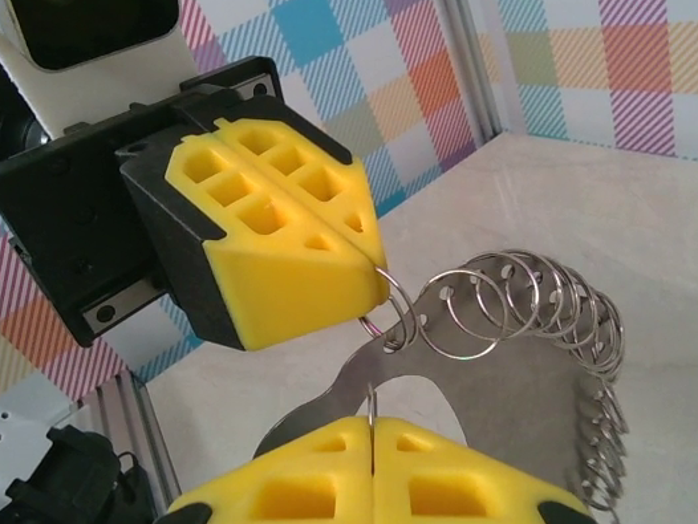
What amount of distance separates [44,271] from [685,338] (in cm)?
48.9

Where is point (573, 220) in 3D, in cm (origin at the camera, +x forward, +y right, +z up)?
(63.3, 27.8, 5.1)

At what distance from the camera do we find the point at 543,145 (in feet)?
2.660

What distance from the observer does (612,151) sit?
0.720m

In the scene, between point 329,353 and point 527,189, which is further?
point 527,189

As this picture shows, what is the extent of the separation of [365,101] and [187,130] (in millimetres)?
717

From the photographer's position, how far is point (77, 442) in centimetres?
44.1

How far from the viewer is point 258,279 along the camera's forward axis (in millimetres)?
120

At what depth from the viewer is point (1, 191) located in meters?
0.130

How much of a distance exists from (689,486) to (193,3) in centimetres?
72.1

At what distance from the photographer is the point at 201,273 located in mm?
128

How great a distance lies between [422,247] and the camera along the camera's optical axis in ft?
2.358

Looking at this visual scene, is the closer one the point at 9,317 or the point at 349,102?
the point at 9,317

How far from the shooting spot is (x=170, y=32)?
0.144 meters

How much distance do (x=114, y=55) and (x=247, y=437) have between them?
490 mm

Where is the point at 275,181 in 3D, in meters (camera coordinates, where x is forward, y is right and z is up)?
(0.132, -0.019, 0.021)

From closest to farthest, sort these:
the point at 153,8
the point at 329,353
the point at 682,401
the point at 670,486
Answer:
the point at 153,8, the point at 670,486, the point at 682,401, the point at 329,353

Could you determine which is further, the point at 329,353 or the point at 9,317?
the point at 9,317

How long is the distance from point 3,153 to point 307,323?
0.181m

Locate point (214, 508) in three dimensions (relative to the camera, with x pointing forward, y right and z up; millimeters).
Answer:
(64, -16, -30)

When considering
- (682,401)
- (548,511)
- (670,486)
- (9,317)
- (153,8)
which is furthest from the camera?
(9,317)

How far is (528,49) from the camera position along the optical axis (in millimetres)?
779

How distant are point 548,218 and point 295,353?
363 millimetres
